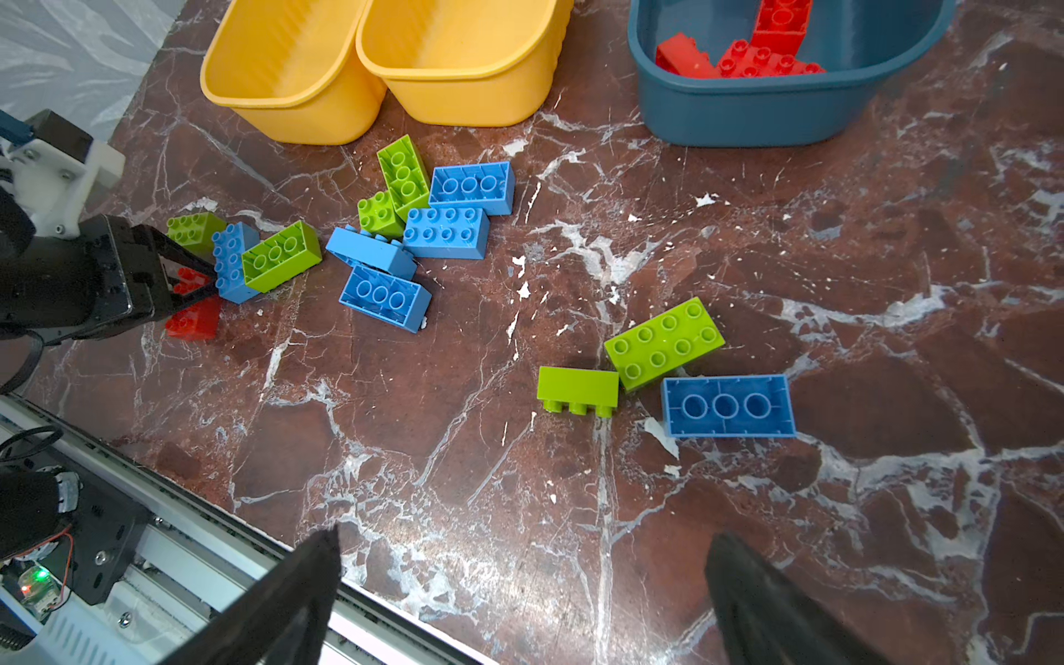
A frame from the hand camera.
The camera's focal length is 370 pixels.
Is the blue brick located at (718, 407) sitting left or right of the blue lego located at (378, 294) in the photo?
right
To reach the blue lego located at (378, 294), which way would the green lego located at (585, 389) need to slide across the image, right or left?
left
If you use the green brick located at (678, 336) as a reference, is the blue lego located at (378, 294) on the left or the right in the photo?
left
